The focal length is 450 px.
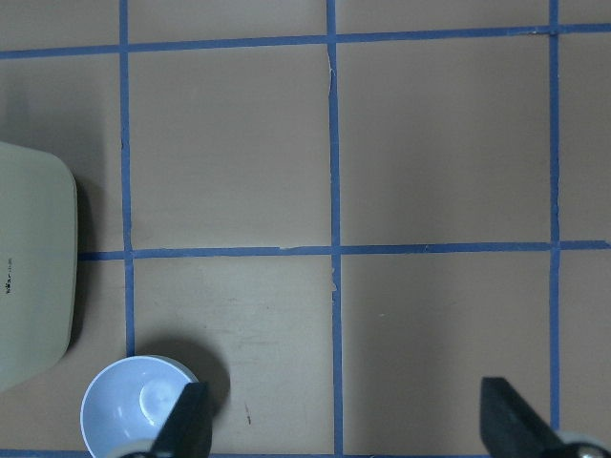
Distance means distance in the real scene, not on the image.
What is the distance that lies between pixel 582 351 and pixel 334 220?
30.9cm

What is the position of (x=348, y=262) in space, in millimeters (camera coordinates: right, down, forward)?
(39, 39, 496)

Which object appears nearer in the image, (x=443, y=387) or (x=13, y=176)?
(x=13, y=176)

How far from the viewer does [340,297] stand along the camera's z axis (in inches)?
19.65

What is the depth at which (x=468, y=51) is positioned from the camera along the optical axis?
47.2cm

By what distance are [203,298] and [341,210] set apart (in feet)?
0.605

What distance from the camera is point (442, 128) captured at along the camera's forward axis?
1.575ft

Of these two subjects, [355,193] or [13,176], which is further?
[355,193]

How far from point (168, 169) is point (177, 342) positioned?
0.197 metres

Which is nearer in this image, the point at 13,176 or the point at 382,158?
the point at 13,176

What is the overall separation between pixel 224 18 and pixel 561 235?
43.2 cm

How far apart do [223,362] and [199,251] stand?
13.0 cm

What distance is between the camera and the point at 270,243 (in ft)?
1.636

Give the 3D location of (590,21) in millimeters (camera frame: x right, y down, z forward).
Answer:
(289, -215, 463)

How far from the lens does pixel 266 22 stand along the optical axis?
479 millimetres

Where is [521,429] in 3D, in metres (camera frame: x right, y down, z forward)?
(0.054, 0.052, 0.115)

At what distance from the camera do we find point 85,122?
49.8cm

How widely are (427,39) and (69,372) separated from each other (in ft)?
1.810

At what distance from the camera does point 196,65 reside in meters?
0.487

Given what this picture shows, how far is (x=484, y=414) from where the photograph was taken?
138 millimetres

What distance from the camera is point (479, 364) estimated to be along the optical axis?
497mm
